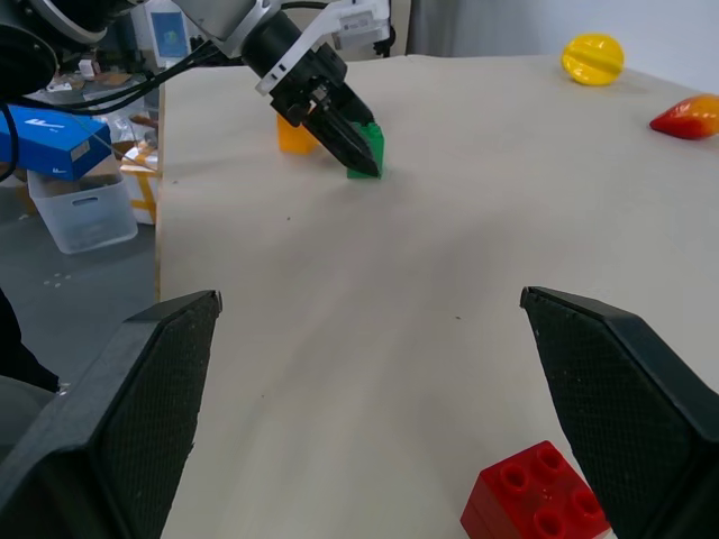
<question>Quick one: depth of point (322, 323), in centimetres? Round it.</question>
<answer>25 cm</answer>
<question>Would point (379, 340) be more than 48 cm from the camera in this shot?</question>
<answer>no</answer>
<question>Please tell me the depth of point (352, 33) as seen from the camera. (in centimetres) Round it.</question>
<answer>32 cm</answer>
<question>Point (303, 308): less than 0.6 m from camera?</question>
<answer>yes</answer>
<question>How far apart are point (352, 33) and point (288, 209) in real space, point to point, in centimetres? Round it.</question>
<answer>14 cm</answer>
